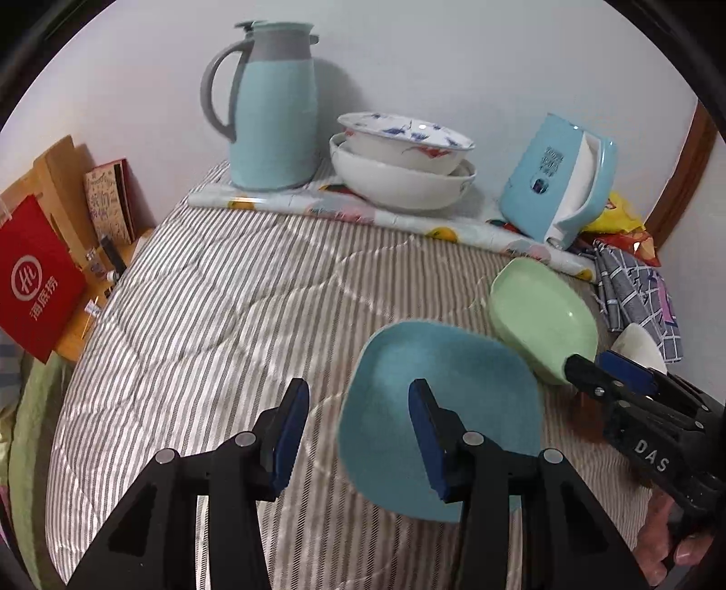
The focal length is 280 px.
- Which has the lower depth value, the surface at [302, 485] or the surface at [218, 341]?
- the surface at [302, 485]
- Please compute the straight-line distance between the surface at [218, 341] and the surface at [302, 485]. No need to be exact.
- 0.13 m
- How far off is the surface at [321, 453] from whoever took this picture? No need to be exact.
- 0.17 m
- Camera distance of the surface at [516, 223]? No need to be exact.
- 0.36 m
- Compute the depth of the surface at [133, 364] in camera coordinates. No need to be exact.
- 0.18 m
- Pick the farther one: the surface at [331, 448] or the surface at [279, 140].
- the surface at [279, 140]
- Straight-line distance, the surface at [516, 223] to the surface at [321, 453]? No need to be exact.
- 0.40 m
